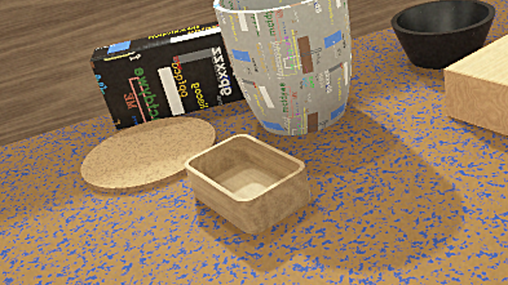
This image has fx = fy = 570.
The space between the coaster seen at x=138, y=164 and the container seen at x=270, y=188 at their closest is 0.024 m.
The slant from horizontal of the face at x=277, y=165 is 90 degrees.
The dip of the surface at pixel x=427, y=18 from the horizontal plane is 70 degrees.
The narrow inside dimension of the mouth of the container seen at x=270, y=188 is 0.043 m.
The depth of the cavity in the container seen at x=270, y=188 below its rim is 0.020 m.
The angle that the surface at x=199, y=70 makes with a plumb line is 0 degrees.
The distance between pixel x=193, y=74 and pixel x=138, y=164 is 0.097 m.
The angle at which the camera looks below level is 28 degrees.
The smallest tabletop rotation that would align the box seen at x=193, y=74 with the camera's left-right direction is 6 degrees.
